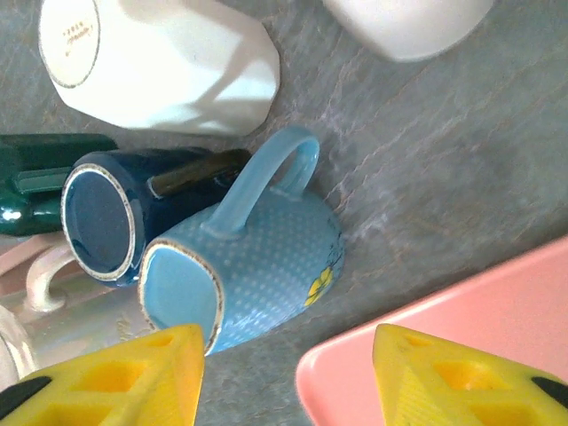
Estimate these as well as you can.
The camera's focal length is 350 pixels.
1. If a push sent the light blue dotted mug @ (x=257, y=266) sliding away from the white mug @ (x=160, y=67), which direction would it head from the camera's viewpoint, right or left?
Right.
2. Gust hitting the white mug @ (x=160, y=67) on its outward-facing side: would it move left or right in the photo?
Right.
